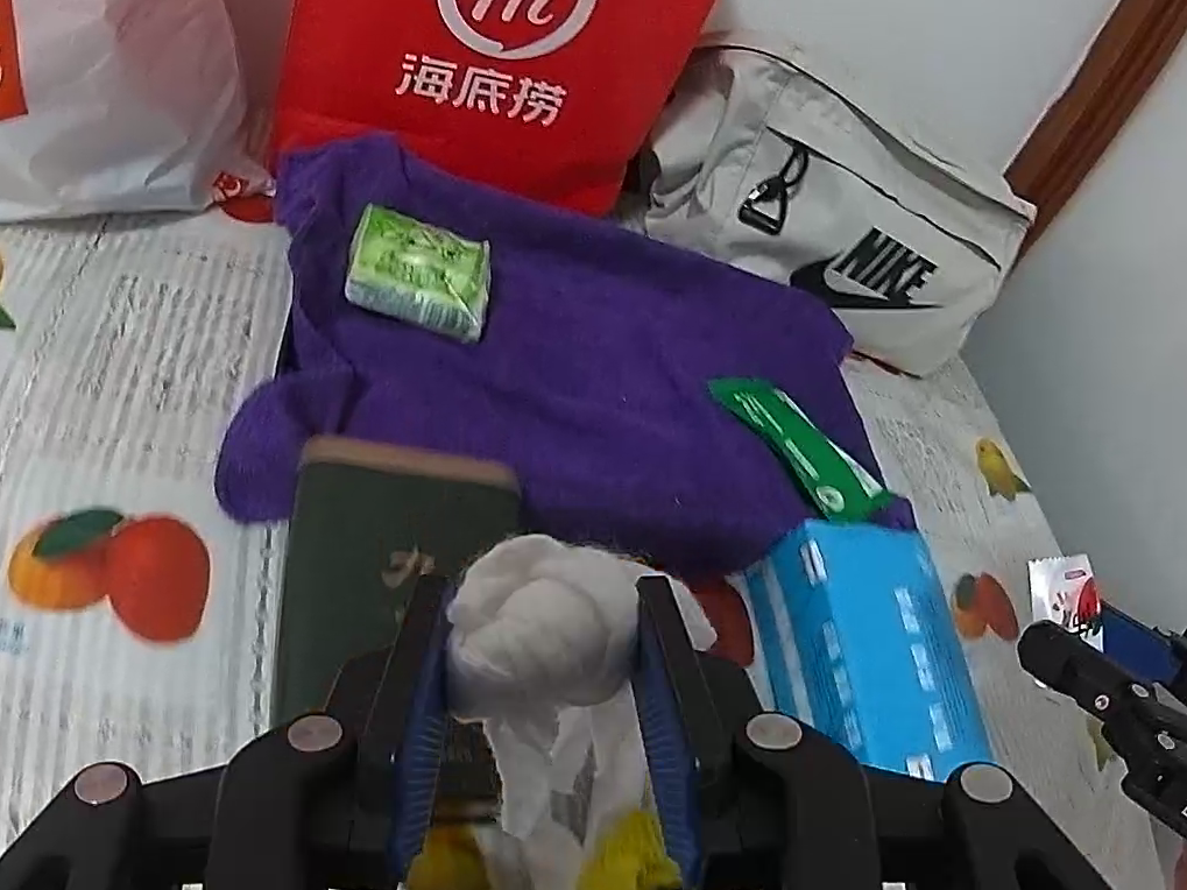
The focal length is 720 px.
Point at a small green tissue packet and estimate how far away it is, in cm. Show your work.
Location: (412, 272)
Edges: (350, 249), (487, 295)
Size in the image = sqrt((487 - 350)^2 + (295 - 249)^2) = 145 px
Real size ≈ 7.2 cm
Distance from the camera = focal length * real size / size in the image = 720 * 7.2 / 145 = 35.8 cm
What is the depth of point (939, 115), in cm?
57.6
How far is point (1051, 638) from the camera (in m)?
0.181
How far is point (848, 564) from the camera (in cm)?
29.6
